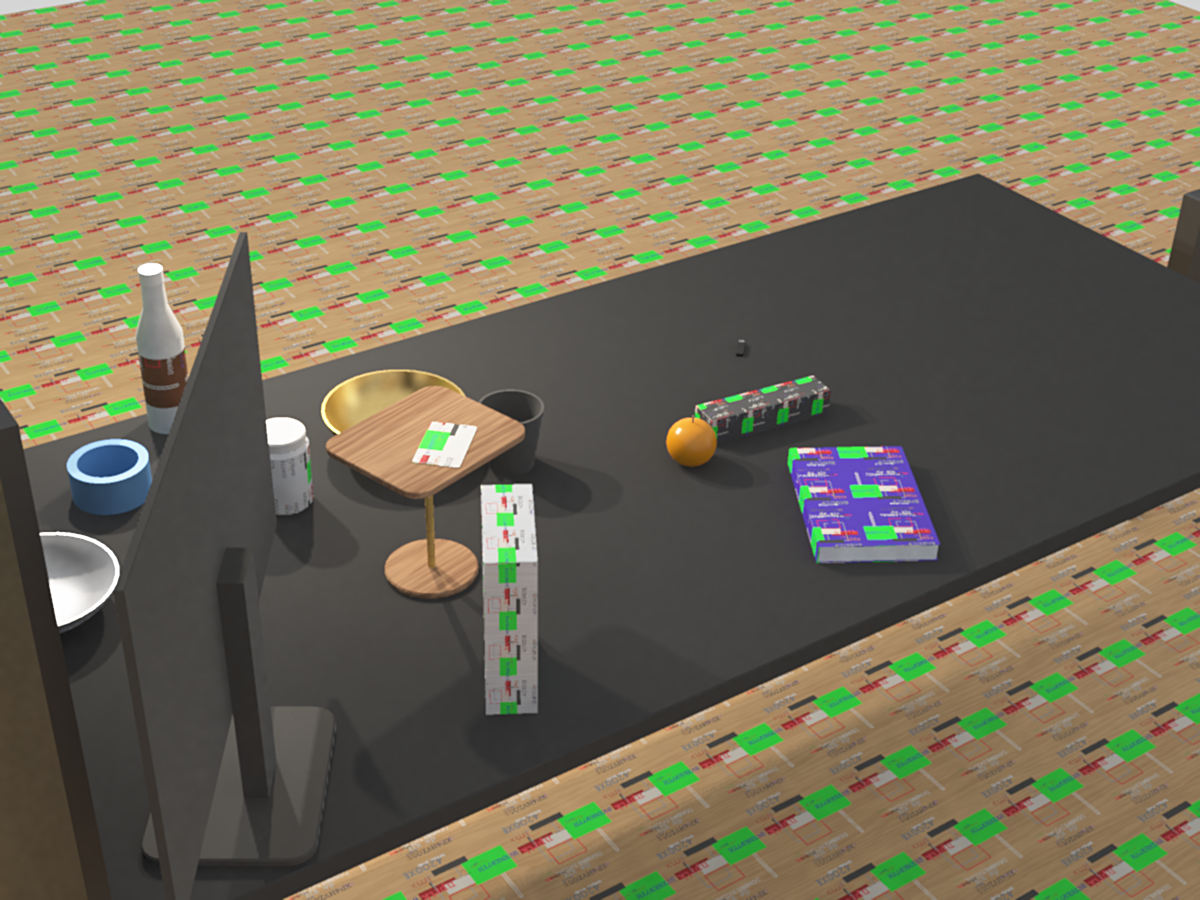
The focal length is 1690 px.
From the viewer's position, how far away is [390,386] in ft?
7.531

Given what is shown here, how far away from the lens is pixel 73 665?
186.4 cm

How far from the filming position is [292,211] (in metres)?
4.727

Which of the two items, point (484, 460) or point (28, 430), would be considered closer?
point (484, 460)

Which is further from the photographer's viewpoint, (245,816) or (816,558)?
(816,558)

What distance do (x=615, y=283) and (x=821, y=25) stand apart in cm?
379.0

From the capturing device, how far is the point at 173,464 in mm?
1366

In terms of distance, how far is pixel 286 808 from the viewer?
5.498 ft

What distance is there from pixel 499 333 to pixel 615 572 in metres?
0.604

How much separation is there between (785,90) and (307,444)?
3821 mm

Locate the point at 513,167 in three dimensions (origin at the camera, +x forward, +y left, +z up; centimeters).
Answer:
(501.4, 25.7, 83.9)

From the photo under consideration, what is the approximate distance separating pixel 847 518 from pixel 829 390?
0.283 meters

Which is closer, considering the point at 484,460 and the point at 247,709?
the point at 247,709

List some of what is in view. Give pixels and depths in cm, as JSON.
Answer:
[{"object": "monitor", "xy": [216, 627], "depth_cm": 154.9}, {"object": "jar", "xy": [289, 465], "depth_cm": 206.6}]

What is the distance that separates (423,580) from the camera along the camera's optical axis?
6.537 feet

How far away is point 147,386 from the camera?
2.227 m

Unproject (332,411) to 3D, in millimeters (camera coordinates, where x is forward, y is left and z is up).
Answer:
(2234, 354, 51)

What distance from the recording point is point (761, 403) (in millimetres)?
2284
